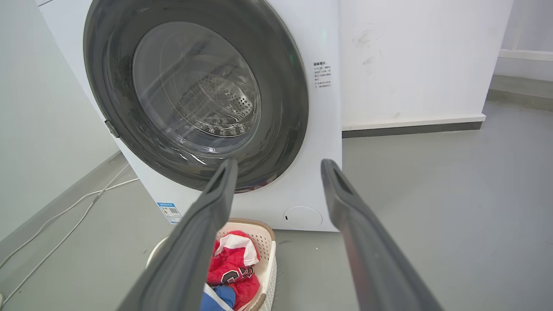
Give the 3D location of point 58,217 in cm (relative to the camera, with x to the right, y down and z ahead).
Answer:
(-106.7, 31.7, 102.1)

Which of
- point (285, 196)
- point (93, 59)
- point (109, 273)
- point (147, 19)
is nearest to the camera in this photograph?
point (147, 19)

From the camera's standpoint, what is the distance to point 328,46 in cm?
36.0

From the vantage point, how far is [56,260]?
795 millimetres

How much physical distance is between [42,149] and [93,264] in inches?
25.95

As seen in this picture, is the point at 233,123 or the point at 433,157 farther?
the point at 433,157

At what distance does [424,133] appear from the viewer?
1.026 metres

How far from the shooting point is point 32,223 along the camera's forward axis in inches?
37.40

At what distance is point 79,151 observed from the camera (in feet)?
3.759

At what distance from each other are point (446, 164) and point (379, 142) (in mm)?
286

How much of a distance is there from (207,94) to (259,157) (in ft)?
0.643

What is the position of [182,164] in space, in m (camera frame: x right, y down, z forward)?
(-0.238, 0.027, 0.559)

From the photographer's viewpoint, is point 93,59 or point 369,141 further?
point 369,141

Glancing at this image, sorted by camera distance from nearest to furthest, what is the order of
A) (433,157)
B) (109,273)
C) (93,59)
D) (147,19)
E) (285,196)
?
(147,19), (93,59), (285,196), (109,273), (433,157)

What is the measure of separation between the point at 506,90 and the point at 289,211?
57.47 inches

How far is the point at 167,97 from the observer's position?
527 mm

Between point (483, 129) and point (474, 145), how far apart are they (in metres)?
0.162

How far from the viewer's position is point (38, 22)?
0.893 meters

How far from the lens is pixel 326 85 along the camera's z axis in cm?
39.7

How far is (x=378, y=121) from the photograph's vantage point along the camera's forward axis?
3.391ft

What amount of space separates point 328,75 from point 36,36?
1.354 m

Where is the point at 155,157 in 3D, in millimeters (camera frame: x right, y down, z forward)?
(-308, 8, 557)

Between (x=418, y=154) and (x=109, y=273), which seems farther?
(x=418, y=154)
